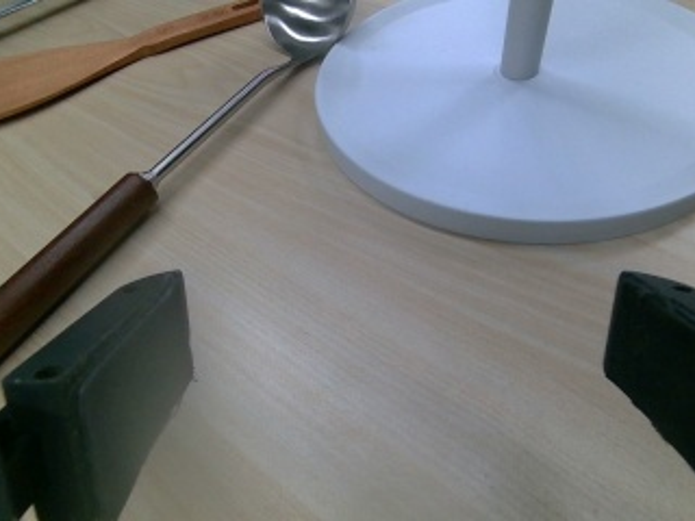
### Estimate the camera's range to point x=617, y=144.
19.1 cm

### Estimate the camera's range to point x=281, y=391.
15.5 cm

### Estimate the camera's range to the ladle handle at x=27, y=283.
17.9 cm

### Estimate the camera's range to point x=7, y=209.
23.1 cm

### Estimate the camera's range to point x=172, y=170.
22.8 cm

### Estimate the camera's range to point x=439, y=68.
24.1 cm

